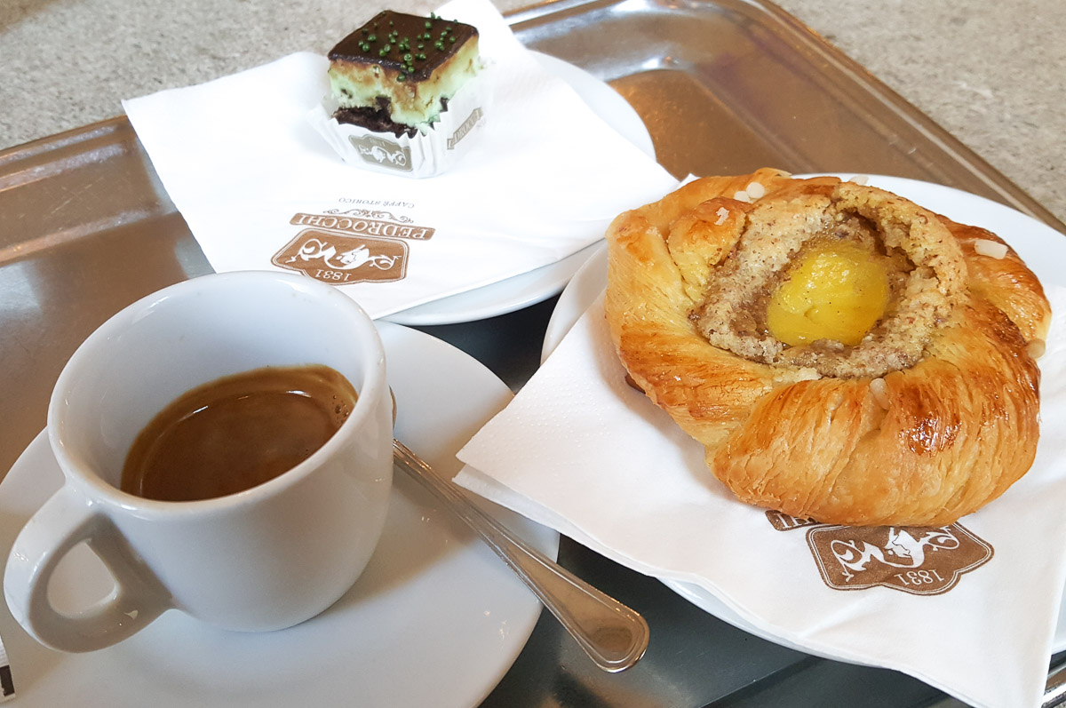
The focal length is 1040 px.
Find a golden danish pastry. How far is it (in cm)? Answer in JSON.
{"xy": [831, 346], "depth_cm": 22.6}
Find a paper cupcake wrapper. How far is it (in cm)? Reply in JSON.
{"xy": [407, 147], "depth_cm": 29.6}
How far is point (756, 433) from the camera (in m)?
0.207
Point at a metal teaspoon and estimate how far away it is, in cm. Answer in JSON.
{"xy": [545, 578], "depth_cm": 19.0}
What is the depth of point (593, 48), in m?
0.367
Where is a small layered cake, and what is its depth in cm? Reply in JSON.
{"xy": [403, 95], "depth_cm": 30.5}
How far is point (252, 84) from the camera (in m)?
0.323
